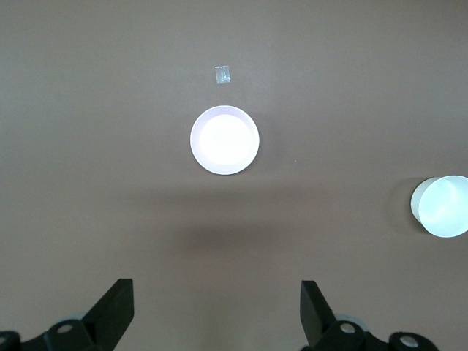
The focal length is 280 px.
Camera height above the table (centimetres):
54
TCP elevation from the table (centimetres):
39
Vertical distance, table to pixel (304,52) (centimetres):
0
